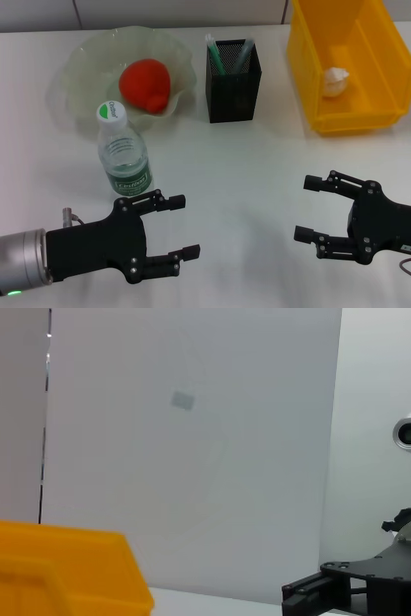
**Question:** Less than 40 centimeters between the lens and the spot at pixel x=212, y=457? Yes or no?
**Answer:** no

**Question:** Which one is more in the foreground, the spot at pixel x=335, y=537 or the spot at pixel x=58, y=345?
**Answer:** the spot at pixel x=58, y=345

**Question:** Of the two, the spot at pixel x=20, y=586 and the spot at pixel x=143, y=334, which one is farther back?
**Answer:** the spot at pixel x=143, y=334

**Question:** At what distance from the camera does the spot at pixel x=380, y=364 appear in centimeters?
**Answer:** 274.2 centimeters

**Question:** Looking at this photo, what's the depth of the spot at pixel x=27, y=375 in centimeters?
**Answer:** 83.4 centimeters

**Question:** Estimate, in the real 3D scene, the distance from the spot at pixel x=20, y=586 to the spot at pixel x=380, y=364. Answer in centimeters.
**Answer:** 255.0 centimeters

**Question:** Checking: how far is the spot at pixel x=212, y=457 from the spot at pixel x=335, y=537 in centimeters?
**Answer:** 213.6 centimeters

